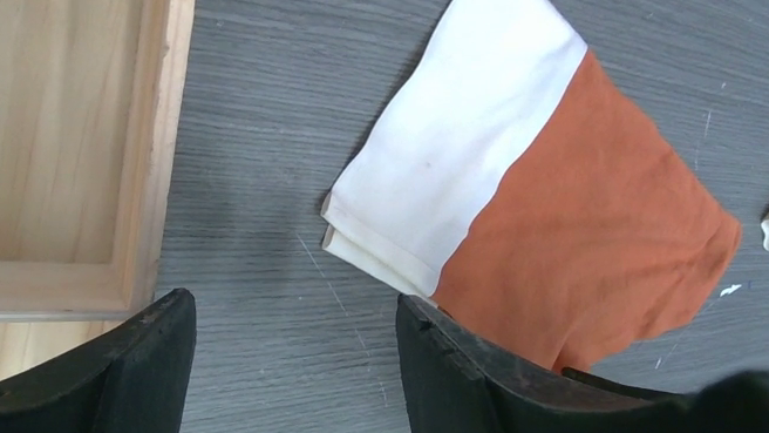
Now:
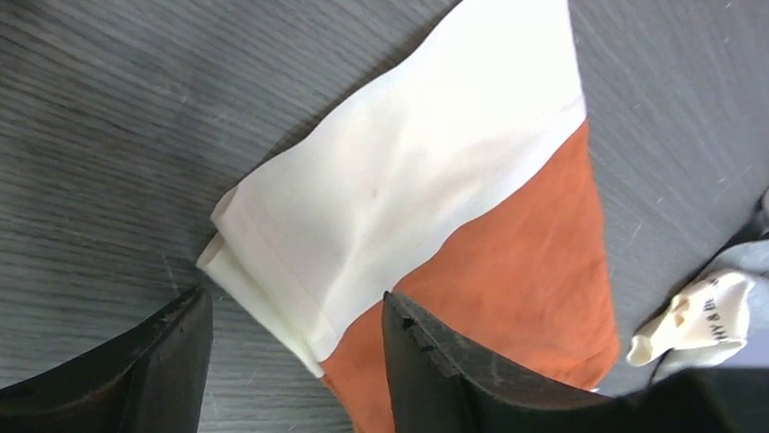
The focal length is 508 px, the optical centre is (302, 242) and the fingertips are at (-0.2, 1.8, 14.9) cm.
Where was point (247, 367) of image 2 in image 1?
[375, 305]
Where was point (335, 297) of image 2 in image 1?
[425, 246]
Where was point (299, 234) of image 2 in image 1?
[382, 210]
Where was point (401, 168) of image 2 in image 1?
[442, 142]
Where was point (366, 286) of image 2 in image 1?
[446, 233]
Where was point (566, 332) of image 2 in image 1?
[663, 225]
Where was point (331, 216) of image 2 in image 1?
[401, 192]
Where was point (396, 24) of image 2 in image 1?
[404, 36]
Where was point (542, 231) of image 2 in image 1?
[589, 149]
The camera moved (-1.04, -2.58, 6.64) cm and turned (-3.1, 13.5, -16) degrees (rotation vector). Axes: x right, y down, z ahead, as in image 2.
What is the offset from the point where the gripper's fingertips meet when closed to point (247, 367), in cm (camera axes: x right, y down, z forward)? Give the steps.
In image 1: (375, 305)
Lens distortion: small
Without the rotation = (375, 305) rotated by (3.1, -13.5, 16) degrees = (240, 278)
Shift in y = 278 - 367 = -89 px
Pixels from centre = 278 - 242 = 36 px
Depth = (focal length * move down - pixels from centre * move ahead) / shift = (508 * (-2.58) - 36 * 6.64) / (-89) = (-1310.64 - 239.04) / (-89) = -1549.68 / (-89) = 17.4 cm
Right of the camera = (x - centre x) * depth / focal length = (247 - 302) * 17.4 / 508 = -1.9 cm
Down from the camera = (y - centre y) * depth / focal length = (367 - 242) * 17.4 / 508 = 4.3 cm
Offset = (right, down, depth) - fingertips = (-1.9, 4.3, 17.4) - (-0.2, 1.8, 14.9) = (-1.7, 2.5, 2.5) cm
Between the fingers? no
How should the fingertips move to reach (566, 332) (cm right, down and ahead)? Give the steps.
In image 1: (663, 225)
Lens distortion: small
Without the rotation = (663, 225) rotated by (3.1, -13.5, 16) degrees = (503, 274)
Shift in x = 503 - 566 = -63 px
Pixels from centre = 503 - 302 = 201 px
Depth = (focal length * move right - pixels from centre * move ahead) / shift = (508 * (-1.04) - 201 * 6.64) / (-63) = (-528.32 - 1334.64) / (-63) = -1862.96 / (-63) = 29.6 cm
Right of the camera ~ 15.6 cm
Down from the camera ~ 5.3 cm
Offset = (right, down, depth) - fingertips = (15.6, 5.3, 29.6) - (-0.2, 1.8, 14.9) = (15.8, 3.5, 14.7) cm
Between the fingers? no
